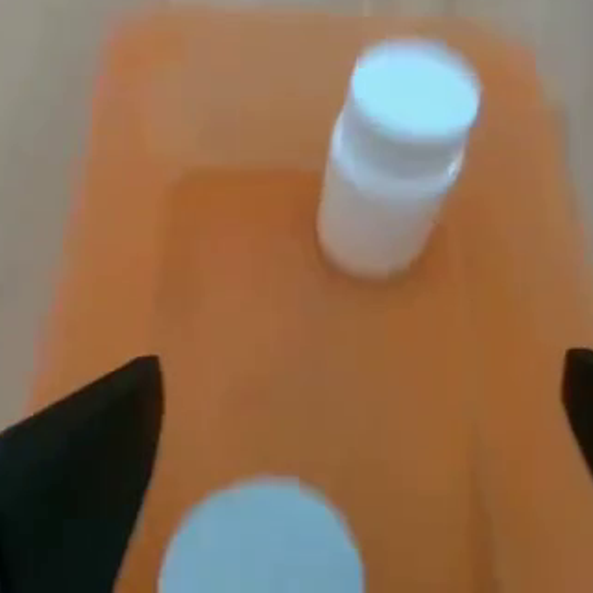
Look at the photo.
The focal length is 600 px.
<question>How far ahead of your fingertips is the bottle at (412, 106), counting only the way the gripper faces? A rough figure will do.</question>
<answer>Around 7 cm forward.</answer>
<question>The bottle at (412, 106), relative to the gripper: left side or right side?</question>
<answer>My answer: right.</answer>
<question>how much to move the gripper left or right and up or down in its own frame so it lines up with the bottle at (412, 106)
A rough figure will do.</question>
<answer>Move 2 cm right and 4 cm up.</answer>
